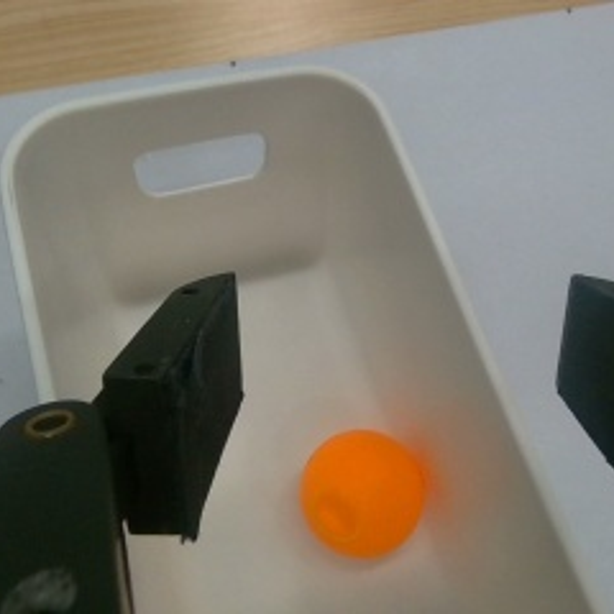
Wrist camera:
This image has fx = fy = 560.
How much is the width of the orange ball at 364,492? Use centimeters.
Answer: 4.5 cm.
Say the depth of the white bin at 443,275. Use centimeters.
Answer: 13.8 cm.
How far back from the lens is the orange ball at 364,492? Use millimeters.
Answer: 194 mm.
